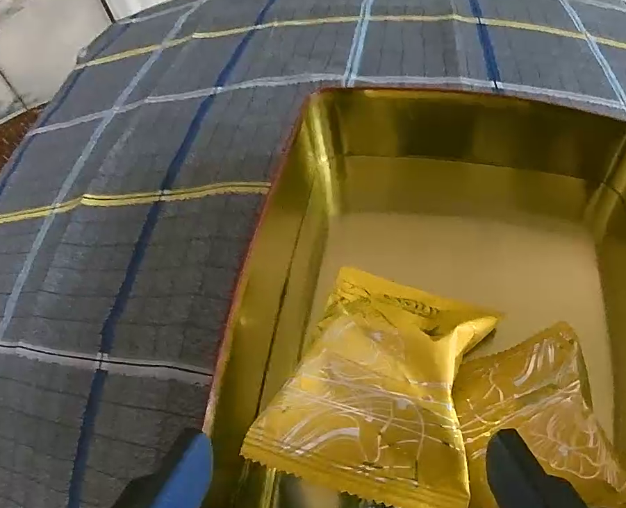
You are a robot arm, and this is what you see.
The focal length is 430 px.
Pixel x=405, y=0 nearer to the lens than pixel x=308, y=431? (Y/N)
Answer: N.
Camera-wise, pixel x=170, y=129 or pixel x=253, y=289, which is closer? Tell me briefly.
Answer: Of pixel x=170, y=129 and pixel x=253, y=289, the shallower in depth is pixel x=253, y=289.
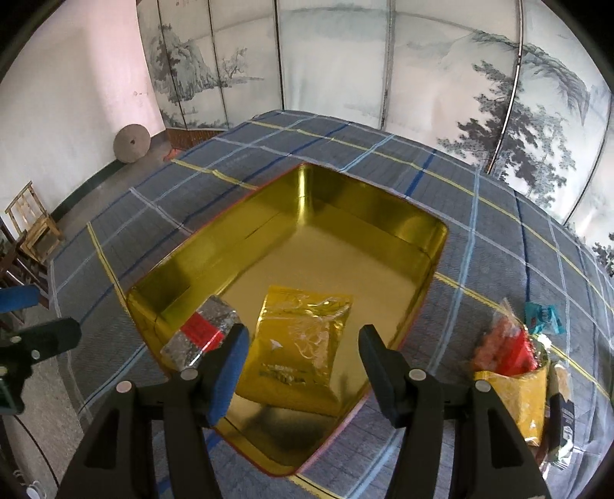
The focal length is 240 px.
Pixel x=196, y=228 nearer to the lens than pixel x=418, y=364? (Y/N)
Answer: N.
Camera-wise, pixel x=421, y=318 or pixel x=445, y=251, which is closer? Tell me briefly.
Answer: Of pixel x=421, y=318 and pixel x=445, y=251, the shallower in depth is pixel x=421, y=318.
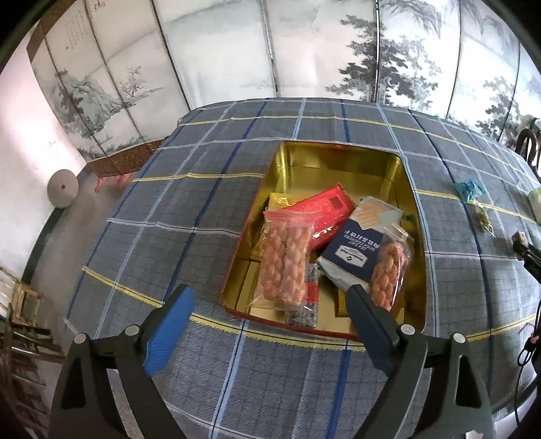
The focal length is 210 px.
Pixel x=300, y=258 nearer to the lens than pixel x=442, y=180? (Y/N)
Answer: Y.
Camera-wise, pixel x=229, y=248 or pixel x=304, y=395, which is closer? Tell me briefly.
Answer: Of pixel x=229, y=248 and pixel x=304, y=395, the shallower in depth is pixel x=304, y=395.
